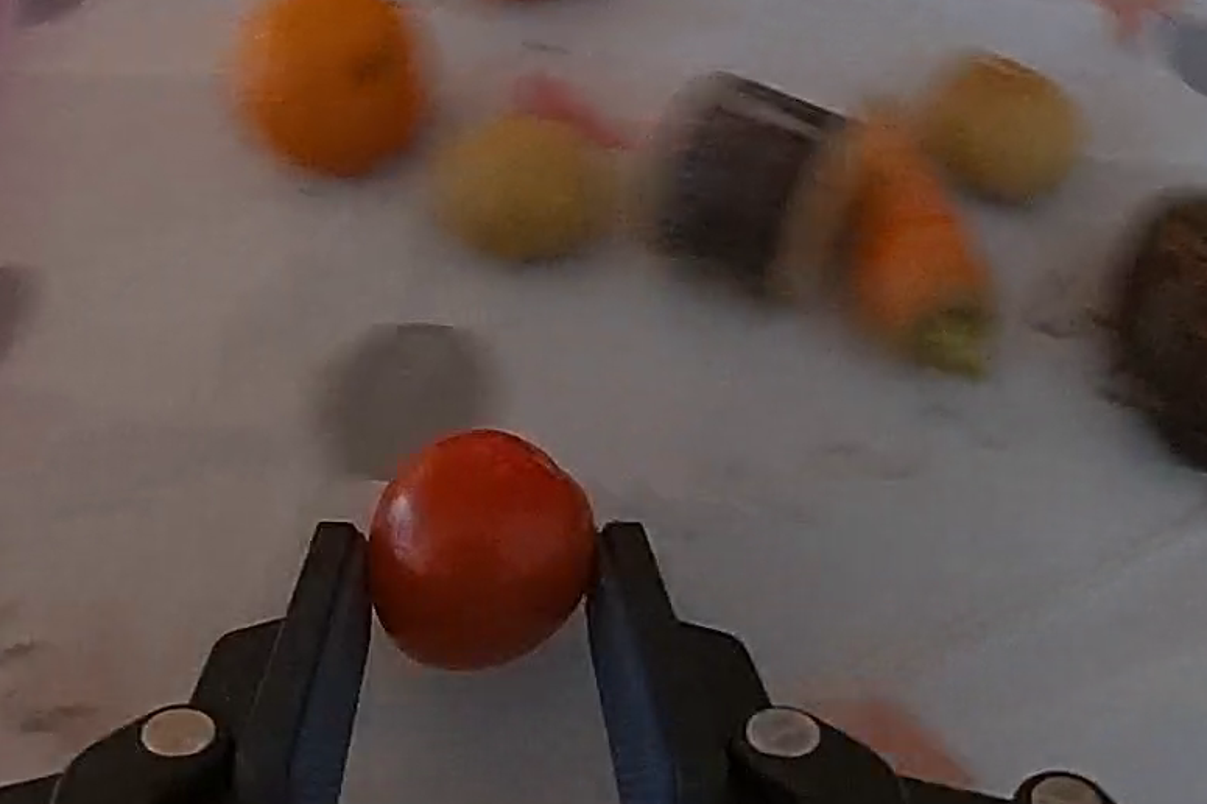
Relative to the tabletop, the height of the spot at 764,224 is 0.02m.
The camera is 0.13m above the tabletop.
